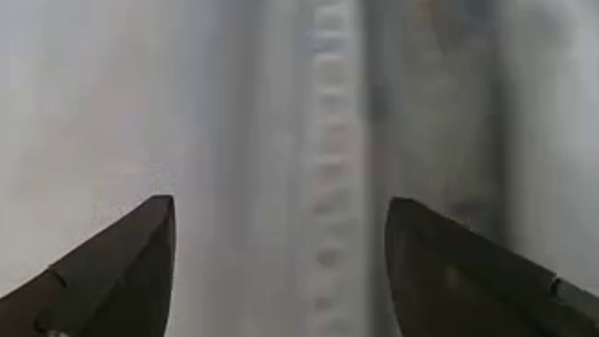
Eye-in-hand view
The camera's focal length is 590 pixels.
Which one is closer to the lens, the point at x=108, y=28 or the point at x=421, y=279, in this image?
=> The point at x=421, y=279.
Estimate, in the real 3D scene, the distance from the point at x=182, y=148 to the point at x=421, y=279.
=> 9.3 cm.
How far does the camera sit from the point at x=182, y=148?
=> 16.9 cm.
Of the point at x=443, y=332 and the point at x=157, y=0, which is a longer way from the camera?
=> The point at x=157, y=0.
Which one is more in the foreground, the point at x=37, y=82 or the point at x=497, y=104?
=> The point at x=497, y=104.
